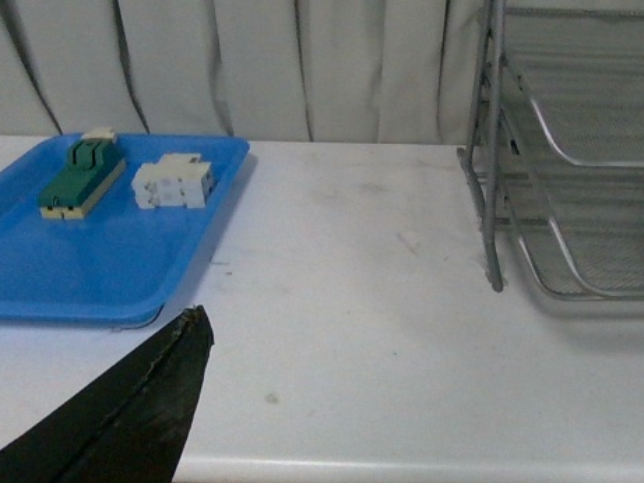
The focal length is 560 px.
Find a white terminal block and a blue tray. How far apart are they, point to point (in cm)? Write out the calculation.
White terminal block: at (179, 180), depth ≈ 59.3 cm
Blue tray: at (140, 254), depth ≈ 53.7 cm
Difference in the image plane ≈ 7.5 cm
Depth difference = 59.3 − 53.7 = 5.6 cm
Straight-line distance = √(difference in the image plane² + depth difference²) = √(7.5² + 5.6²) = 9.4 cm
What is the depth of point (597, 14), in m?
0.631
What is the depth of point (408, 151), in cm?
73.3
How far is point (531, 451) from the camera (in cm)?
36.1
